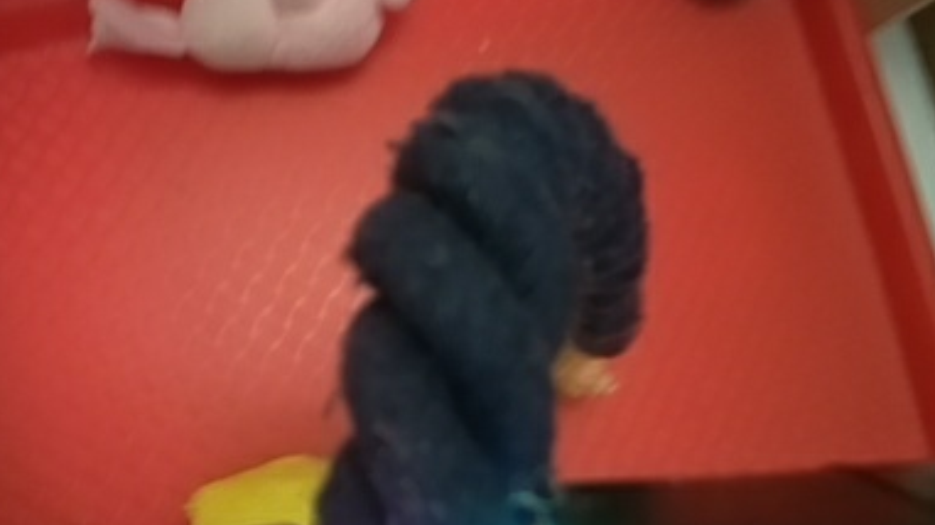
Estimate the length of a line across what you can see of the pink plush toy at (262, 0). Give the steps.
Physical size ≈ 10.0 cm
Edges: (92, 0), (411, 0)
Apparent size = 411 - 92 = 319 px
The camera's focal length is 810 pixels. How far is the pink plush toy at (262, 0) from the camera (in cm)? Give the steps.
Depth = focal length * physical size / apparent size = 810 * 10.0 / 319 = 25.4 cm
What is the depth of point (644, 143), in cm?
29.7
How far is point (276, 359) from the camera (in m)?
0.264
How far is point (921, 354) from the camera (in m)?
0.306
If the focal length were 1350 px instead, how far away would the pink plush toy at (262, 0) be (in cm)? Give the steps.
Depth = focal length * physical size / apparent size = 1350 * 10.0 / 319 = 42.3 cm
